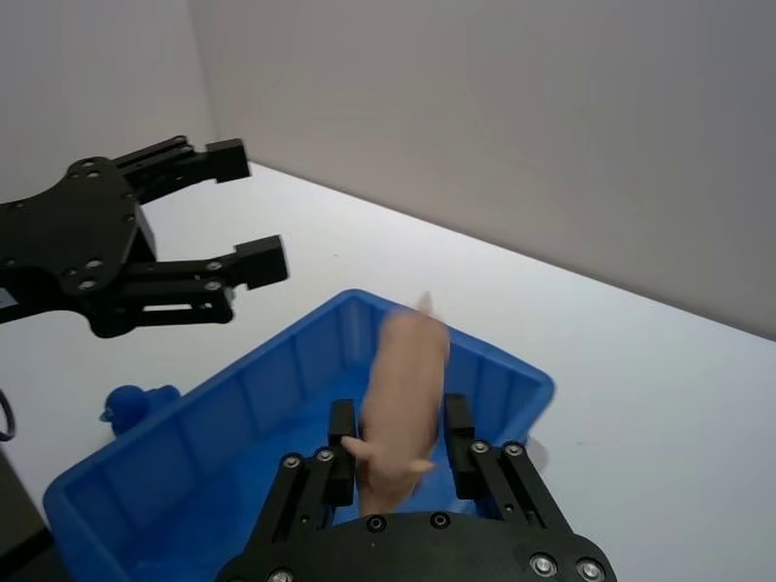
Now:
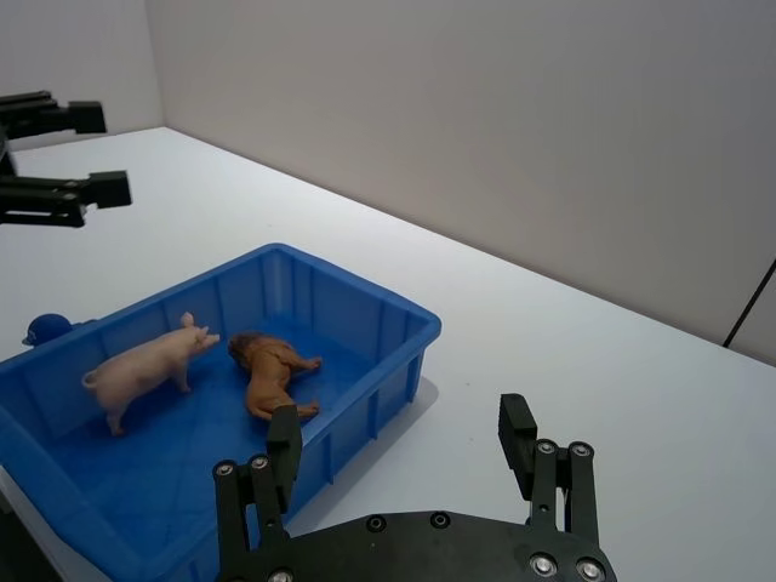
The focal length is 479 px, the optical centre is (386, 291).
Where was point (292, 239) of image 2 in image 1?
[361, 270]
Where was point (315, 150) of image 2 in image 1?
[373, 167]
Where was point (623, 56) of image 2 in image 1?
[749, 41]
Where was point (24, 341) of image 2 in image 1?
[101, 417]
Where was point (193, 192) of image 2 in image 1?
[251, 221]
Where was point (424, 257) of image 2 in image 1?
[505, 281]
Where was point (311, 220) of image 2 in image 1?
[375, 244]
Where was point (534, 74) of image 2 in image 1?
[629, 71]
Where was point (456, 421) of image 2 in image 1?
[574, 490]
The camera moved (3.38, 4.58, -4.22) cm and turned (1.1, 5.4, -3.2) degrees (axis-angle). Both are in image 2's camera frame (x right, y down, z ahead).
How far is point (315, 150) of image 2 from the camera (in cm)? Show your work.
In image 1: (373, 167)
Lens distortion: small
Corrected for the turn = (373, 167) rotated by (-1.1, -5.4, 3.2) degrees = (334, 174)
Shift in y = 174 - 150 = 24 px
Pixels from centre = 174 - 291 = -117 px
Depth = (focal length * move down - pixels from centre * move ahead) / shift = (479 * 4.58 - (-117) * (-4.22)) / 24 = (2193.82 - 493.74) / 24 = 1700.08 / 24 = 70.8 cm
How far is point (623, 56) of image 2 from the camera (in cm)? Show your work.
In image 1: (749, 41)
Lens distortion: small
Corrected for the turn = (749, 41) rotated by (-1.1, -5.4, 3.2) degrees = (692, 86)
Shift in x = 692 - 623 = 69 px
Pixels from centre = 692 - 386 = 306 px
Depth = (focal length * move right - pixels from centre * move ahead) / shift = (479 * 3.38 - 306 * (-4.22)) / 69 = (1619.02 - (-1291.32)) / 69 = 2910.34 / 69 = 42.2 cm
